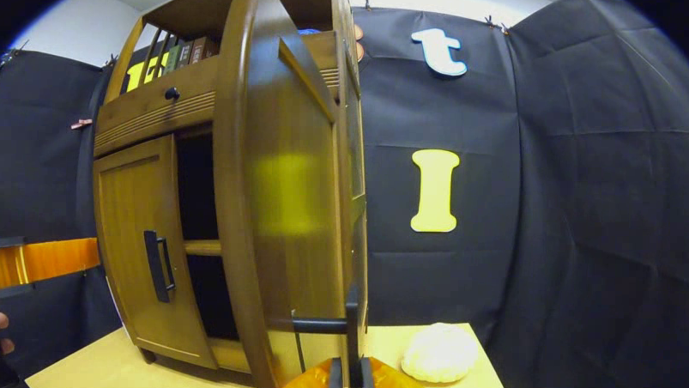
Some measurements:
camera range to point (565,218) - 730 mm
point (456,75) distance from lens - 963 mm
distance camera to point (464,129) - 972 mm
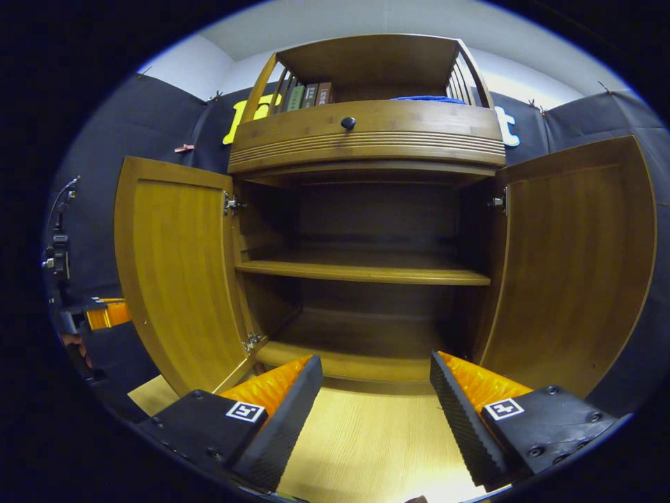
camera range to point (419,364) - 504 mm
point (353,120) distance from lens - 351 mm
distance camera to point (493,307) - 336 mm
